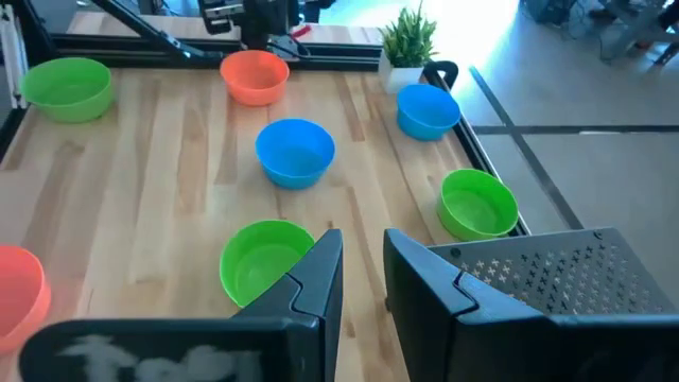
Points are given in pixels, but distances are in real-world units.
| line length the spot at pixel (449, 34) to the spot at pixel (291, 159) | 2.642 m. |
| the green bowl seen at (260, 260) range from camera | 0.447 m. |
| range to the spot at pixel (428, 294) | 0.070 m. |
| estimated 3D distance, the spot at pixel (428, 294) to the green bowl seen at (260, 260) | 0.402 m. |
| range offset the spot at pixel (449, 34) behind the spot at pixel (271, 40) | 2.042 m. |
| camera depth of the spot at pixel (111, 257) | 0.423 m. |
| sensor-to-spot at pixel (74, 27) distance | 0.679 m. |
